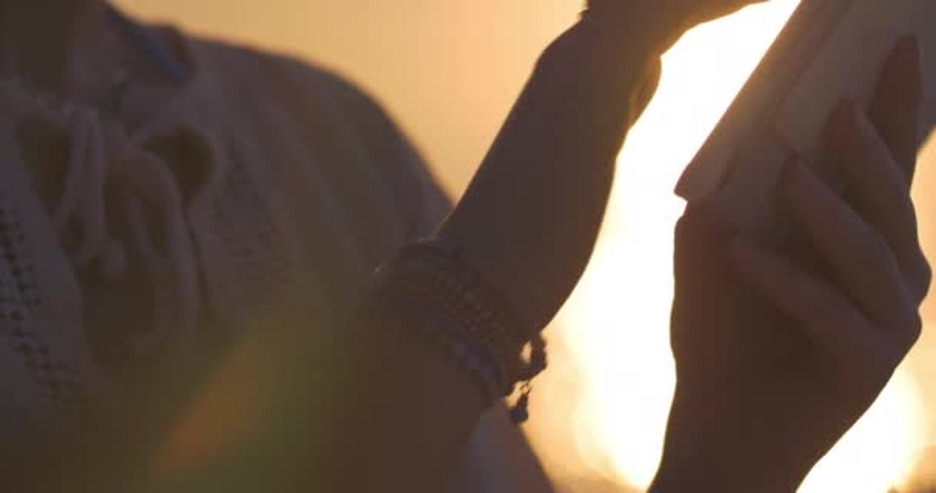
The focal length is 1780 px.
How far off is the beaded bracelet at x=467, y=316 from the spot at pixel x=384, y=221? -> about 24 cm
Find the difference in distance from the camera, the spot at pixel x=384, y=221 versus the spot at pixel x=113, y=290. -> about 12 cm
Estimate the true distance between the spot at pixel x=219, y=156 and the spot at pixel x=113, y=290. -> about 9 cm
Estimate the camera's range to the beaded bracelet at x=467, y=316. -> about 61 cm
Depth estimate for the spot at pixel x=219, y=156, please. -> about 79 cm
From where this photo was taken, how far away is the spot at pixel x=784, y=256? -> about 64 cm
